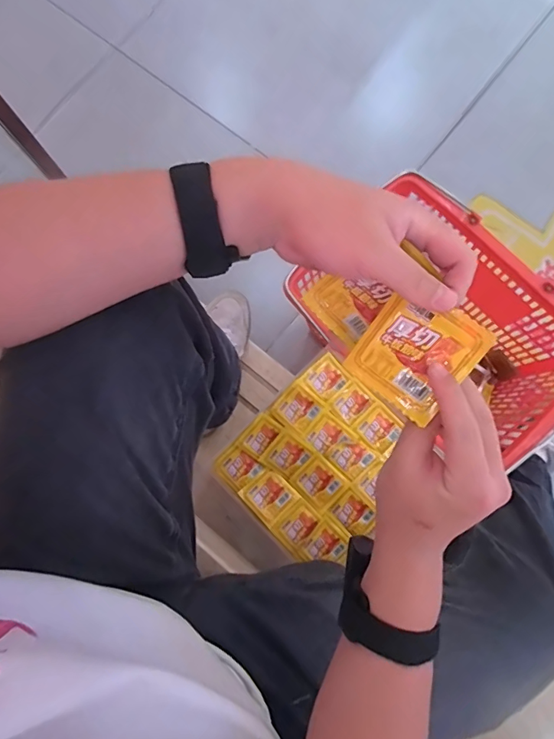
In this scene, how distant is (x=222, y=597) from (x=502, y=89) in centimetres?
129.6

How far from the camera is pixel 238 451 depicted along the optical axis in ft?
2.256

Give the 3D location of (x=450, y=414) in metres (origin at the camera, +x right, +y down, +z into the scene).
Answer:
(0.102, 0.027, 0.260)

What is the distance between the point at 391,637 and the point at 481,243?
66.0 centimetres

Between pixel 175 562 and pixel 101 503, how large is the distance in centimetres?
11.9

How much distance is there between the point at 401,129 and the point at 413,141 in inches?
1.63

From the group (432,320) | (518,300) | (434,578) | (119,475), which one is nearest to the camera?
(432,320)

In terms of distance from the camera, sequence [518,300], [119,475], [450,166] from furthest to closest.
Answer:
[450,166], [518,300], [119,475]

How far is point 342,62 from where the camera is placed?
110.7cm

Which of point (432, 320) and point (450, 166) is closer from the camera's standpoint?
point (432, 320)

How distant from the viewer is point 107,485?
1.125ft

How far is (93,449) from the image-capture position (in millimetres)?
324

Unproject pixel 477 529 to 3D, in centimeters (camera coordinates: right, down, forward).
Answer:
(27.6, 22.1, 60.7)

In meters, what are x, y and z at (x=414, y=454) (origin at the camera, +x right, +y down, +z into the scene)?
(0.089, 0.055, 0.285)

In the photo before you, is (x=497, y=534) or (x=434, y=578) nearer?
(x=434, y=578)

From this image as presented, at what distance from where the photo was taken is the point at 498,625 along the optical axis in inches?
18.37

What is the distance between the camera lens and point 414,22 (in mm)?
1125

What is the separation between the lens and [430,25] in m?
1.127

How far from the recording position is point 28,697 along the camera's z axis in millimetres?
213

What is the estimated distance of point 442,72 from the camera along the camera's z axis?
1.102m

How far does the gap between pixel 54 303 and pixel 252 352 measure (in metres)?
0.573

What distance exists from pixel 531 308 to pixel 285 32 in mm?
939
